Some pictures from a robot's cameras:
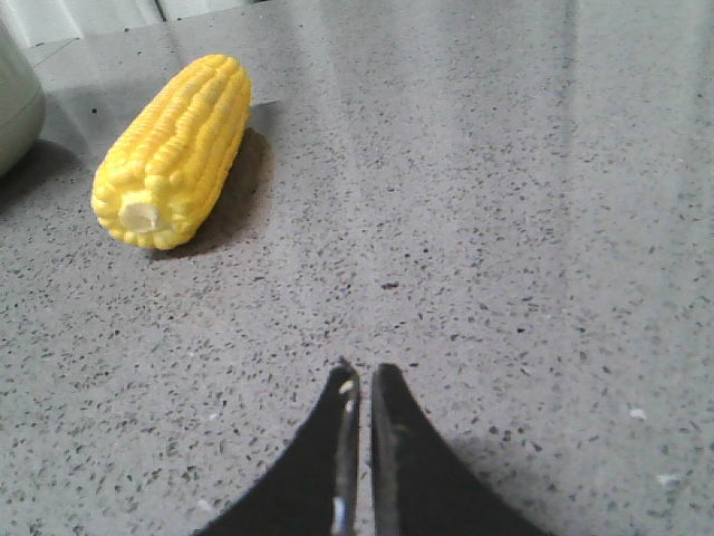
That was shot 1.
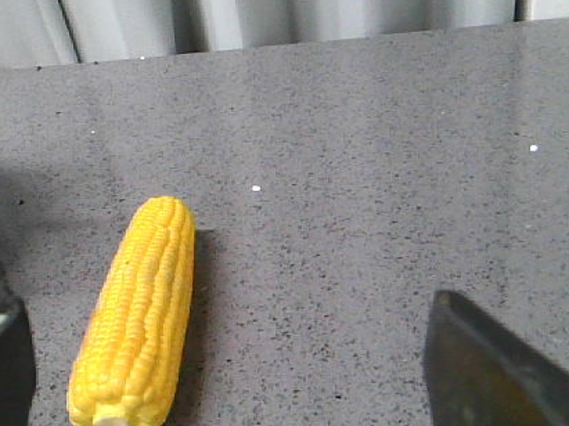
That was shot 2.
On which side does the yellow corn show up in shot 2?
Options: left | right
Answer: left
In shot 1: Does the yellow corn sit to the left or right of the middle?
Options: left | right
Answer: left
